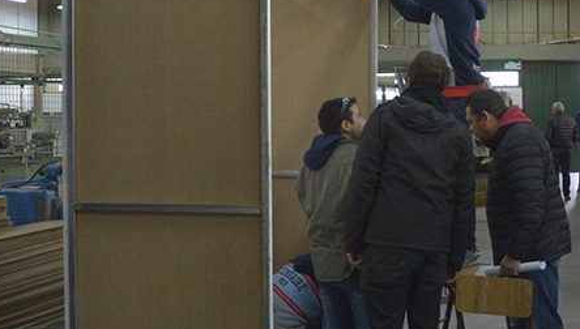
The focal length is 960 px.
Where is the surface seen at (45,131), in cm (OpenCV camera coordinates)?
(-292, -40, 1136)

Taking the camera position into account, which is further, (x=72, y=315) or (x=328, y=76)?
(x=328, y=76)

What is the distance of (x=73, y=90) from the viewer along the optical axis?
3505 mm

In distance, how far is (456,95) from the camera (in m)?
5.65

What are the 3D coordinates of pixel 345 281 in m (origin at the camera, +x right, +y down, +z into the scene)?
(0.26, 0.56, 4.64)

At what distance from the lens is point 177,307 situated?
136 inches

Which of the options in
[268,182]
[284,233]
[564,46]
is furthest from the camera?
[564,46]

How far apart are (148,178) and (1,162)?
6.31 m

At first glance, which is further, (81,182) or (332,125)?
(332,125)

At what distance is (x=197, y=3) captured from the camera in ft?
11.0

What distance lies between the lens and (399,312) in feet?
14.0

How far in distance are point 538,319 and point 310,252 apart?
3.96 ft

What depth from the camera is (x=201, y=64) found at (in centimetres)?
337

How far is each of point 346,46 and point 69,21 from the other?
2.55m

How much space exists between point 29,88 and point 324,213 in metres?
6.46

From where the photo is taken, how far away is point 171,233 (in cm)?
343

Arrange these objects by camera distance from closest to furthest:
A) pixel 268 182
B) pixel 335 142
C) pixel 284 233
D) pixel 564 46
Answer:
pixel 268 182, pixel 335 142, pixel 284 233, pixel 564 46

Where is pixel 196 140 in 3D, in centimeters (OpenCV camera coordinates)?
(-33, -9, 339)

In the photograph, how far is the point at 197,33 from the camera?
3.37 meters

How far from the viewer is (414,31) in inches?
1075

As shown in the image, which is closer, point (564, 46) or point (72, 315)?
point (72, 315)

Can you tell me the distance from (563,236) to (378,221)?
109cm

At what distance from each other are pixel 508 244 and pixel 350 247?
83cm
